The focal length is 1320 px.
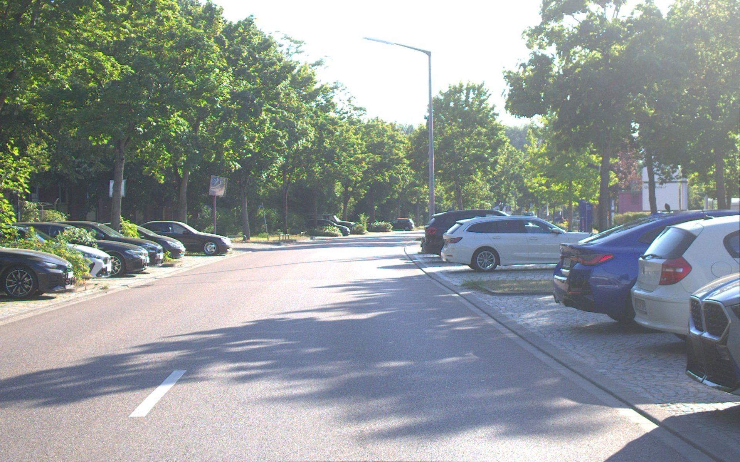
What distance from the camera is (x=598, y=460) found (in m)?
8.25

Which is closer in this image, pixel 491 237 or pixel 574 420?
pixel 574 420

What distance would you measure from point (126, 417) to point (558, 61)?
16858 millimetres

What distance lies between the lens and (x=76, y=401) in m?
11.0

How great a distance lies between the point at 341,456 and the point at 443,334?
28.9 feet

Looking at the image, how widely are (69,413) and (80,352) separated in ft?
16.8

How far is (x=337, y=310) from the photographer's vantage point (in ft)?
69.9

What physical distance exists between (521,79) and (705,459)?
61.1 ft

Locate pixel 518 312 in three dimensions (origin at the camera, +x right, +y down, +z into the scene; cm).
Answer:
(234, 133, 2038)

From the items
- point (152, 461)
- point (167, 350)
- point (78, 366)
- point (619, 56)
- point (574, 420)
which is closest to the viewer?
point (152, 461)

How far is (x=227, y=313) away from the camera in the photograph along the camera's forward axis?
2095 cm

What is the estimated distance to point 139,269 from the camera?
122 ft

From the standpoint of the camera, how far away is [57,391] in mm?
11724

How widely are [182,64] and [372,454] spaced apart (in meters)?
36.9

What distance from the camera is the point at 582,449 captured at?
8746 millimetres

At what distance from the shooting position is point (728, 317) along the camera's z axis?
914 centimetres

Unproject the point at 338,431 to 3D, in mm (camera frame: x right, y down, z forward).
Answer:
(-207, 1441, 9349)

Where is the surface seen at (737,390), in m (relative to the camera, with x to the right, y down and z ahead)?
(2.56, 1.13, 9.11)

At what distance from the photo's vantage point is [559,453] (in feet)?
28.0

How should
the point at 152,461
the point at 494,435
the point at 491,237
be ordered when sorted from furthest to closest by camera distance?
1. the point at 491,237
2. the point at 494,435
3. the point at 152,461

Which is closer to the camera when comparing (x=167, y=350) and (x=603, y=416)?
(x=603, y=416)

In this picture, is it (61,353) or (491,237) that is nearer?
(61,353)

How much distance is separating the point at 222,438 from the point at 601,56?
1785 cm
